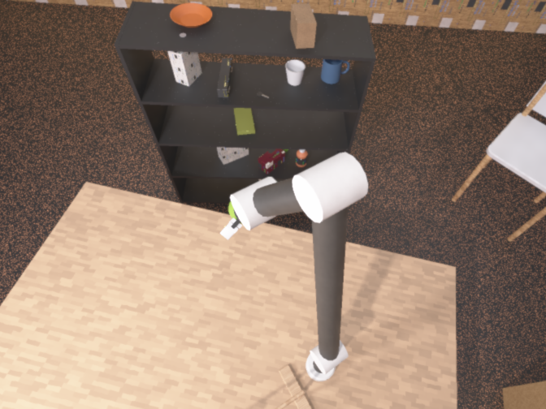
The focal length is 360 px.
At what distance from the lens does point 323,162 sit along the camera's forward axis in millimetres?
387

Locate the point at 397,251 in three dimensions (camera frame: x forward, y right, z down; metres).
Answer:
(1.908, 0.690, 0.263)

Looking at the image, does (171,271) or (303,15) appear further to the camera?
(303,15)

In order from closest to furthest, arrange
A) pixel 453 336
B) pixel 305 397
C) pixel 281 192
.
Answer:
pixel 281 192 → pixel 305 397 → pixel 453 336

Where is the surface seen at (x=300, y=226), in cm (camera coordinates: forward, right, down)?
(199.9, 15.7, 12.1)

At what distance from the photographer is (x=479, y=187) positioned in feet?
6.999

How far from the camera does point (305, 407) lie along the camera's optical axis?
0.878 metres

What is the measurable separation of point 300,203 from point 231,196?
14.2 centimetres

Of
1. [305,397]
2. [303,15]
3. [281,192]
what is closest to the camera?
[281,192]

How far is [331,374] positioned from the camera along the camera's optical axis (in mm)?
897

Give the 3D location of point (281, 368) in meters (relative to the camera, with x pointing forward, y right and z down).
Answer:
(0.928, 0.024, 0.427)

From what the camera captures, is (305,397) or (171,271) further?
(171,271)

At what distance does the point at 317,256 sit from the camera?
47.4 centimetres

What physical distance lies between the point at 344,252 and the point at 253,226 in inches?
5.31

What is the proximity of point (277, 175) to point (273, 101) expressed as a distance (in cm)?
48.9

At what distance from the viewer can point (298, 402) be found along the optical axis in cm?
88.5

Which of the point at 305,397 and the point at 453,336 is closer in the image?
the point at 305,397

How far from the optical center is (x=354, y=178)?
373 millimetres

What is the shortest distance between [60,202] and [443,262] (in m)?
2.128

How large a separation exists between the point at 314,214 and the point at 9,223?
7.090ft

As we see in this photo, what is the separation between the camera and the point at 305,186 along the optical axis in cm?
37.2

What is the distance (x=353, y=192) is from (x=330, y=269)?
149mm

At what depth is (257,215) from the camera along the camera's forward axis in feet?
1.655
